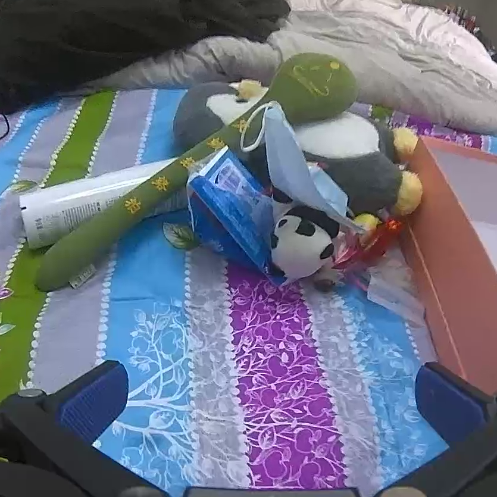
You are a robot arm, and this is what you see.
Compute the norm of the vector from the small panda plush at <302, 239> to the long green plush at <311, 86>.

Somewhere around 21.7 cm.

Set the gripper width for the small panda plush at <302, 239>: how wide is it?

Best guess: 6.1 cm.

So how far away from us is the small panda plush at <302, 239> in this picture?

It's 41.1 cm away.

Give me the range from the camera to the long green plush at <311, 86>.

It's roughly 51.0 cm from the lens.

